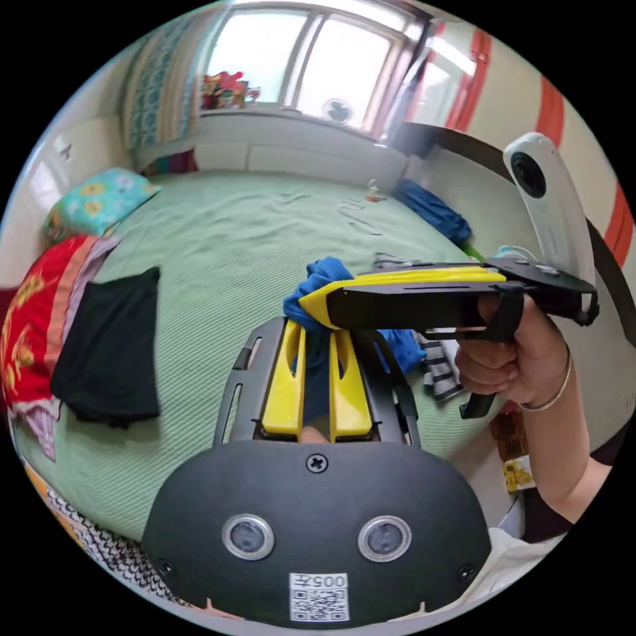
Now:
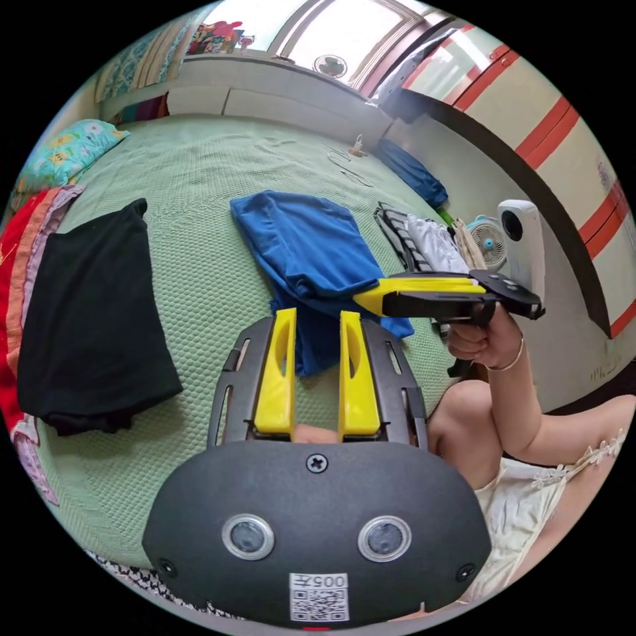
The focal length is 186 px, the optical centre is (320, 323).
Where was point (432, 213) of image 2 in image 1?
[455, 251]
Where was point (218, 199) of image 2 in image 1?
[216, 268]
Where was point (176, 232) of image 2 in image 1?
[179, 298]
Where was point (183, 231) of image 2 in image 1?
[184, 298]
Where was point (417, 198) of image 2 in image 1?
[438, 237]
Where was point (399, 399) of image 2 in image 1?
moved
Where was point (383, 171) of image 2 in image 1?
[401, 214]
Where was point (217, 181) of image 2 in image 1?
[220, 249]
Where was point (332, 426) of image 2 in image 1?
hidden
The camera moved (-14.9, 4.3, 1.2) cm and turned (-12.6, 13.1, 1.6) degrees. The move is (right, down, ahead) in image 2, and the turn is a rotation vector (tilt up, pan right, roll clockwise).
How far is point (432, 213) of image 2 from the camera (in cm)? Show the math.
Match in image 1: (455, 251)
Lens distortion: too large to triangulate
Depth ≈ 106.6 cm
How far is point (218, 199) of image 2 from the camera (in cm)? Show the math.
Match in image 1: (216, 268)
Lens distortion: too large to triangulate
Depth ≈ 30.7 cm
